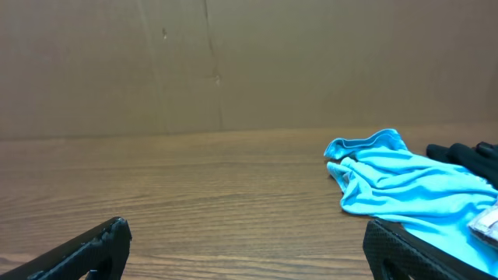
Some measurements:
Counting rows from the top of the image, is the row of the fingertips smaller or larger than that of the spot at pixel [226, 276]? smaller
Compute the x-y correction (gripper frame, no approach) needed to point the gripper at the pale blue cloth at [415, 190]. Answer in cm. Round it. 23 to the right, 14 down
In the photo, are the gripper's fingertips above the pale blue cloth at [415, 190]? no
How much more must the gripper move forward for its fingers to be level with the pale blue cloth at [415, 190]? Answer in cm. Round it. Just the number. 22
